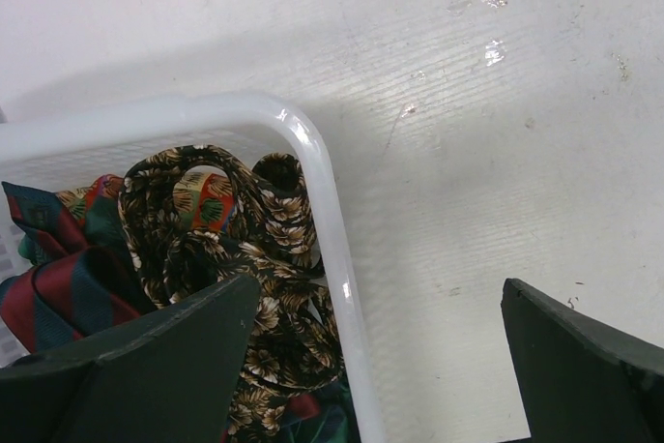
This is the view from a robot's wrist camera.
Query: Would you say the fabric near (x=262, y=244) is less than 20 cm from the gripper's fingertips? Reply YES or NO.
Result: YES
Query: how far ahead of the gripper tips is the basket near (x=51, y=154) along its axis
Answer in a sentence.
Result: Moving straight along its axis, the tool tip reaches the level of the basket after 7.9 cm.
Query: Is the basket leftward or rightward of the gripper? Answer in a sentence.
Result: Horizontally, the basket is offset from the gripper to the left.
